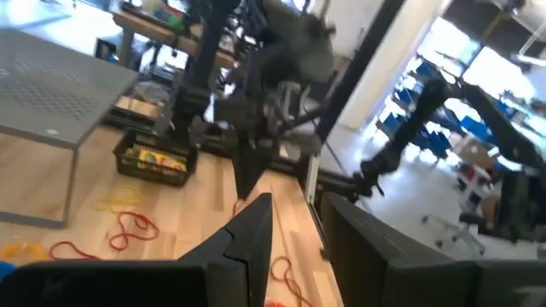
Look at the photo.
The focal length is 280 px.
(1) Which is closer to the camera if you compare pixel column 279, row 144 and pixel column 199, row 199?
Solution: pixel column 279, row 144
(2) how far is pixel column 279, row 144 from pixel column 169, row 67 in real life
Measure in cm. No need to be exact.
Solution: 277 cm
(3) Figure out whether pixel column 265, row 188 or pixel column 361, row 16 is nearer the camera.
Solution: pixel column 265, row 188
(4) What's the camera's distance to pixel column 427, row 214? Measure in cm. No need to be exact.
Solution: 312 cm
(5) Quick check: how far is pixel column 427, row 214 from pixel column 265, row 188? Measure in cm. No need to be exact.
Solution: 304 cm
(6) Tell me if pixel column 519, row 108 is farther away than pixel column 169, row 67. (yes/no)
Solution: yes
